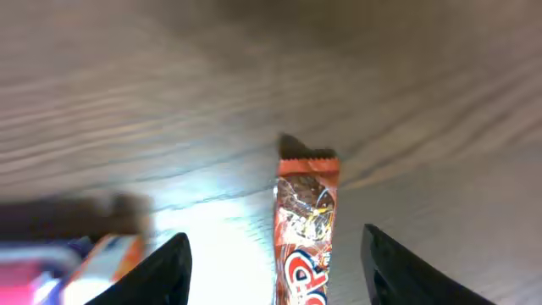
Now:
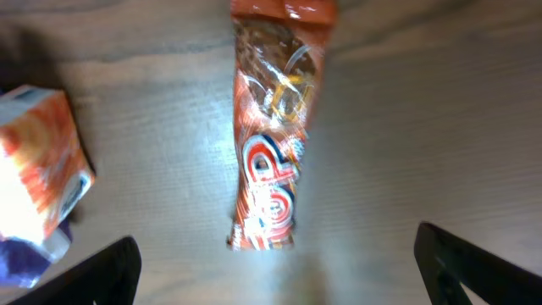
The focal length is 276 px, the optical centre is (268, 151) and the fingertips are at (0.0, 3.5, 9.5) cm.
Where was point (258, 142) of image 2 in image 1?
[296, 258]
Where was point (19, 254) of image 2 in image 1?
out of view
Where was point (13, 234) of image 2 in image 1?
out of view
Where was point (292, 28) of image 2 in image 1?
[316, 177]
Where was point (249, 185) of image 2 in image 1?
[291, 293]
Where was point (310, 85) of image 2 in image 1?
[331, 211]
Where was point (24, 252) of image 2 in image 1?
out of view
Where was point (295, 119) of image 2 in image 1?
[325, 237]
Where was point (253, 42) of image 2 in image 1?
[294, 190]
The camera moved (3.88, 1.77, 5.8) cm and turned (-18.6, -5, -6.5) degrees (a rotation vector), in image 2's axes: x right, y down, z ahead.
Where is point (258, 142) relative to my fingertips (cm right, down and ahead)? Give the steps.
Match in image 1: (296, 258)
Lens distortion: small
Corrected for the turn = (296, 258) rotated by (18.6, 5, 6.5) degrees = (311, 168)
Disparity in x = 311 - 258 = 53 px
Pixels from centre = 311 - 268 = 43 px
Depth = (focal length · move right - pixels from centre · move ahead) / disparity = (276 · 3.88 - 43 · 5.8) / 53 = (1070.88 - 249.4) / 53 = 821.48 / 53 = 15.5 cm
Right of the camera = (x - centre x) · depth / focal length = (258 - 268) · 15.5 / 276 = -0.6 cm
Down from the camera = (y - centre y) · depth / focal length = (142 - 151) · 15.5 / 276 = -0.5 cm
From the fingertips = (right, down, depth) - fingertips = (-0.6, -0.5, 15.5) - (0.0, 3.5, 9.5) = (-0.6, -4.0, 6.0) cm
Between the fingers? no
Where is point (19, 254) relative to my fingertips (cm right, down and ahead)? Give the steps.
Match in image 1: out of view, so can't triangulate
Depth ≈ 17.4 cm
Right of the camera ≈ -15.9 cm
Down from the camera ≈ 6.6 cm
From the fingertips = (right, down, depth) - fingertips = (-15.9, 6.6, 17.4) - (0.0, 3.5, 9.5) = (-15.9, 3.1, 7.9) cm
Between the fingers? no
